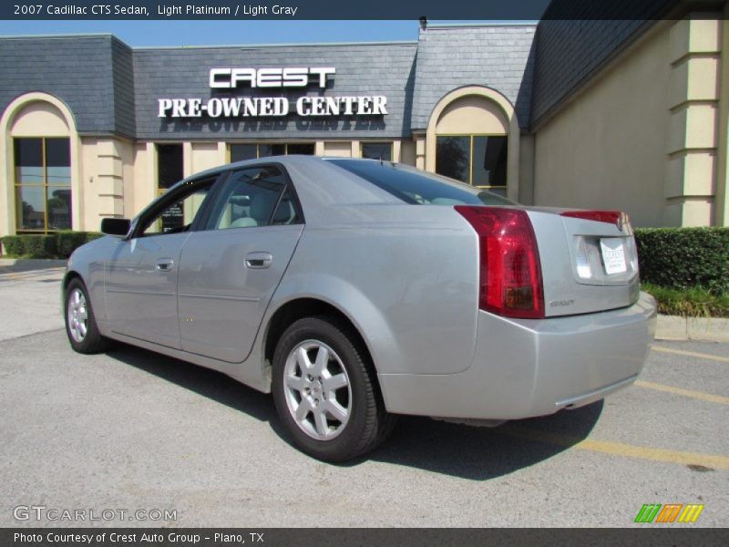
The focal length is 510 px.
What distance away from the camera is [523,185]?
1461 centimetres

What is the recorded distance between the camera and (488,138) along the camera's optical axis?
14500 mm

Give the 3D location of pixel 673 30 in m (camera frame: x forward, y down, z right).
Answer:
(6.93, -3.31, 4.21)

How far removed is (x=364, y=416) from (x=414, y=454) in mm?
536

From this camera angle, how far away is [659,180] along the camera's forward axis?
7520mm

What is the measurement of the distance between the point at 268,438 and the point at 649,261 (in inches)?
218

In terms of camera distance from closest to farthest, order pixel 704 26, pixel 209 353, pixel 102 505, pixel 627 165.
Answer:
1. pixel 102 505
2. pixel 209 353
3. pixel 704 26
4. pixel 627 165

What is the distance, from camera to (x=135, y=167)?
16.6m

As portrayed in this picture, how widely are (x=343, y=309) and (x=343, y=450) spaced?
724mm

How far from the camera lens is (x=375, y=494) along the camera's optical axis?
7.88 feet

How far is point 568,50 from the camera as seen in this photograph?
10953 millimetres

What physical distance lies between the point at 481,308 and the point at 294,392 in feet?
4.03

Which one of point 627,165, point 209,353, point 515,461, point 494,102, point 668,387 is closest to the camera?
point 515,461

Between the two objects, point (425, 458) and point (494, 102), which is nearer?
point (425, 458)

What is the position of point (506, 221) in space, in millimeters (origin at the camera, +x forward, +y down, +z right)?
(2252, -228, 627)

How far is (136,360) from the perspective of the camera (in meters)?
4.74

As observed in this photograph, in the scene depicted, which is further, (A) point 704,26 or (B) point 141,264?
(A) point 704,26

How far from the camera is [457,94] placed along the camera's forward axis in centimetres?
1405

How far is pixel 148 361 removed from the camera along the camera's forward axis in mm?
4719

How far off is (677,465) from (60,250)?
16.7m

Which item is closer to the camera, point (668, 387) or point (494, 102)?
point (668, 387)

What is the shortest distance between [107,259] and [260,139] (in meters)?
11.9

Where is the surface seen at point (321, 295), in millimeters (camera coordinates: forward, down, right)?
(2584, 113, -220)
